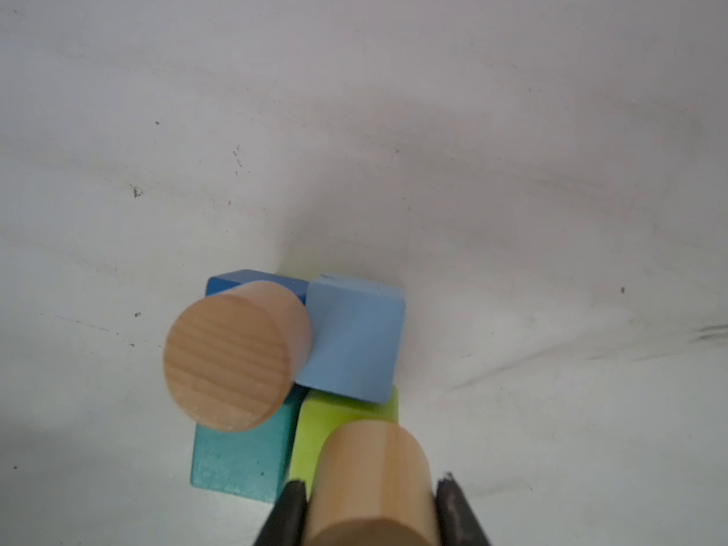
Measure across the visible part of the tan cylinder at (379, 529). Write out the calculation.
True size ≈ 2.7 cm
Edge pixels: (308, 514), (439, 543)
Apparent size = √((439 − 308)² + (543 − 514)²) = 134 px
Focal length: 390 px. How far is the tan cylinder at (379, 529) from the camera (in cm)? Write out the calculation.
Depth = focal length × true size ÷ apparent size = 390 × 2.7 ÷ 134 = 7.9 cm
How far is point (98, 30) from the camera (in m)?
0.173
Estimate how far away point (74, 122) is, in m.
0.177
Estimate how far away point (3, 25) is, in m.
0.176
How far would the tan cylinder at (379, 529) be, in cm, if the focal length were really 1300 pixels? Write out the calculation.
Depth = focal length × true size ÷ apparent size = 1300 × 2.7 ÷ 134 = 26.2 cm
